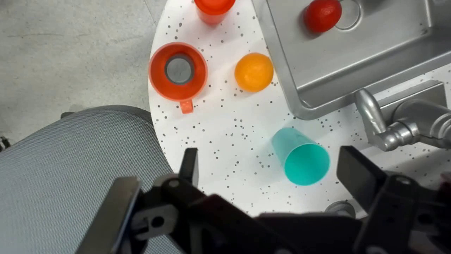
How broad is the orange cup at (158, 79)?
Answer: about 5.7cm
How broad is the orange ball-like fruit?
Answer: about 4.1cm
I'd like the distance from the camera to the teal cup at (307, 164).
Answer: about 27.7cm
Report the depth value at the orange cup at (158, 79).
Answer: about 26.2cm
